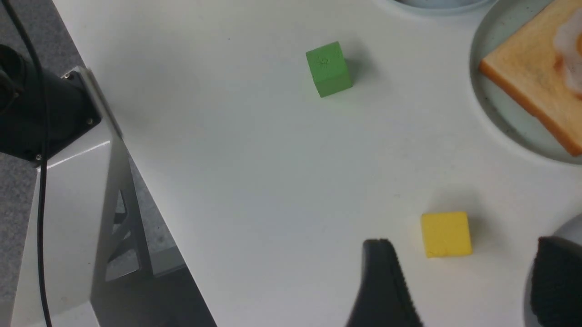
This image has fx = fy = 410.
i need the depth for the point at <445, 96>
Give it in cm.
About 40.5 cm
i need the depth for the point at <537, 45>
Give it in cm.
About 37.2 cm
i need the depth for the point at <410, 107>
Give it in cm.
About 41.1 cm
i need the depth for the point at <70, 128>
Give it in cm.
About 48.1 cm
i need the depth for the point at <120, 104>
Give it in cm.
About 50.2 cm
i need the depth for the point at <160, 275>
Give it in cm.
About 65.6 cm
